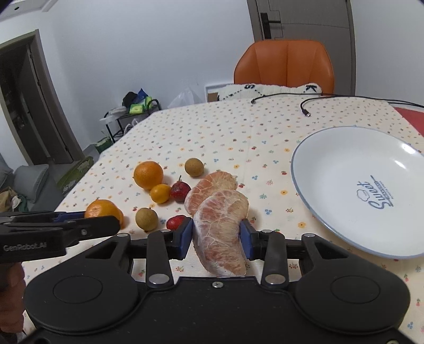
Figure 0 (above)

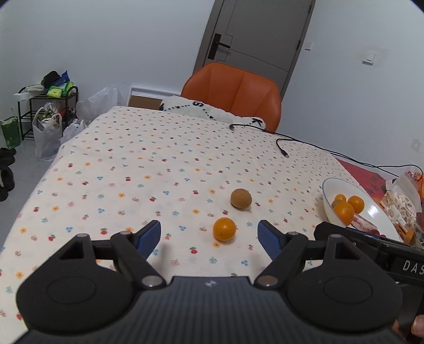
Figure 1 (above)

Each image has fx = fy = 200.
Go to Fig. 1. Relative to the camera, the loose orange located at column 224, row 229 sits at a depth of nineteen centimetres.
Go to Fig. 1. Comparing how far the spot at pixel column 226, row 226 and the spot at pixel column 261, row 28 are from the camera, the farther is the spot at pixel column 261, row 28.
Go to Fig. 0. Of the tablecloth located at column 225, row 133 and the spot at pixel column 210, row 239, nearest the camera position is the spot at pixel column 210, row 239.
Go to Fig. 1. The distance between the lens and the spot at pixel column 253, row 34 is one hundred thirty-four centimetres.
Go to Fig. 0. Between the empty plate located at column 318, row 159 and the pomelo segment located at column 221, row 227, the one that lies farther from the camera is the empty plate.
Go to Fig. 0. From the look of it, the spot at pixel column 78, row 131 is two hundred twenty-one centimetres from the camera.
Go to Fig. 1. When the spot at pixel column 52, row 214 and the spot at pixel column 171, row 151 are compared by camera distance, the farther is the spot at pixel column 171, row 151.
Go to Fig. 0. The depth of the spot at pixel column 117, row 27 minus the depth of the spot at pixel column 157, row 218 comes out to one hundred sixteen centimetres.
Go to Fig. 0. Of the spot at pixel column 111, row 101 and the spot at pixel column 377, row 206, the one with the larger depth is the spot at pixel column 111, row 101.
